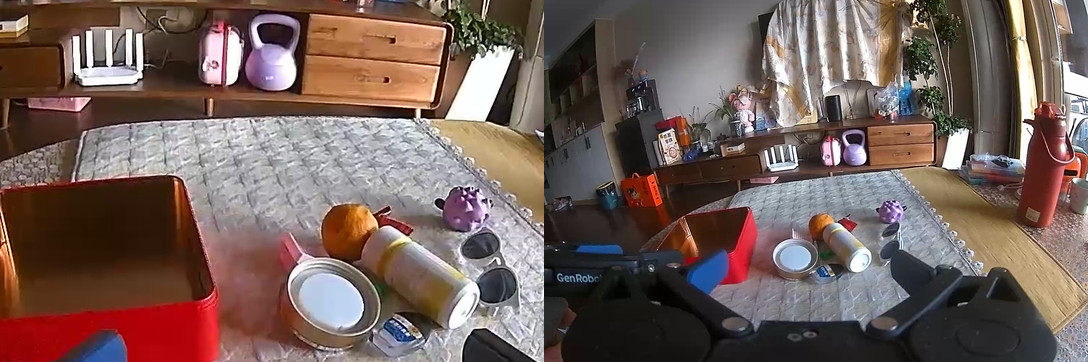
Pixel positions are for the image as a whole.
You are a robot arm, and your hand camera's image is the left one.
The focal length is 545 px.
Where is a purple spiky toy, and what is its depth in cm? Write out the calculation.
Pixel: (468, 209)
Opposite edges: (450, 190), (477, 228)
Span in pixels = √((477 - 450)² + (228 - 190)²) = 47 px
Real span ≈ 5.1 cm
Distance = focal length · real span / span in pixels = 545 · 5.1 / 47 = 59.1 cm
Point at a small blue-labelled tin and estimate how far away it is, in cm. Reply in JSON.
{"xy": [399, 335], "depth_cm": 40.7}
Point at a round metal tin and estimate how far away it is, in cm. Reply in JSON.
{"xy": [330, 303], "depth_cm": 42.0}
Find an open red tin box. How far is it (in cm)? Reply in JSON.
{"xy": [92, 273], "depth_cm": 46.3}
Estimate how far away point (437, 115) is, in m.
2.064
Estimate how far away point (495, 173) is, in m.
0.724
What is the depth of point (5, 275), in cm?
43.8
